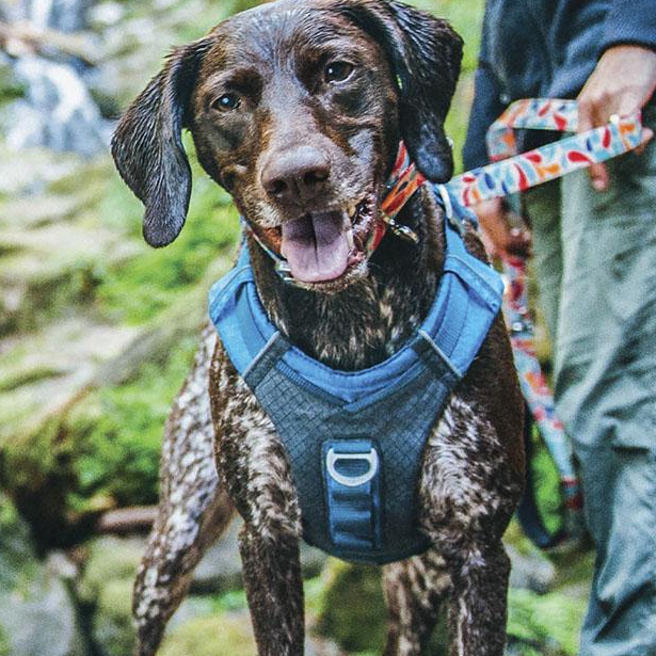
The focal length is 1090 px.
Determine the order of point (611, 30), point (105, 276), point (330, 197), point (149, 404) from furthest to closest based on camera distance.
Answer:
point (105, 276) → point (149, 404) → point (611, 30) → point (330, 197)

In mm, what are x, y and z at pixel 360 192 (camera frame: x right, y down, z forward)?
(70, -290, 2386)

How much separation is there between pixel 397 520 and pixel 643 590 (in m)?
0.74

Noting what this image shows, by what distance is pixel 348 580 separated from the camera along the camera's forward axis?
6.26 metres

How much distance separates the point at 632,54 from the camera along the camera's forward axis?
2.79m

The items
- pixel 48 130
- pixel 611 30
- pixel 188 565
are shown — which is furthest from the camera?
pixel 48 130

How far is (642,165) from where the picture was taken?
9.53ft

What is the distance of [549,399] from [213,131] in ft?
4.54

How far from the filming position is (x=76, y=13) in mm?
23153

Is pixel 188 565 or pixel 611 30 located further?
pixel 188 565

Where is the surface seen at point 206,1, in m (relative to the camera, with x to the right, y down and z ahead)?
(-1.68, -4.50, 15.67)

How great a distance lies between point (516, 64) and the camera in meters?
3.37

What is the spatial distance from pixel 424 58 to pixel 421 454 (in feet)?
3.09

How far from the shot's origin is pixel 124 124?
269 centimetres

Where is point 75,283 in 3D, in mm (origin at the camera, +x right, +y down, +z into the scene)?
(-2625, -453, 11495)

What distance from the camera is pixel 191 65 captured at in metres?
2.68

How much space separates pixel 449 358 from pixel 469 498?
1.08 feet

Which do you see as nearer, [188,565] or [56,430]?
[188,565]

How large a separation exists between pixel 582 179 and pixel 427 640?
1487 mm

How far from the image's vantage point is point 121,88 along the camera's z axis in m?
18.4

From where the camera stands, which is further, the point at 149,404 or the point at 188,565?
the point at 149,404

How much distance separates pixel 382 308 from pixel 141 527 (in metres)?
5.09

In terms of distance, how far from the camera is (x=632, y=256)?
292cm
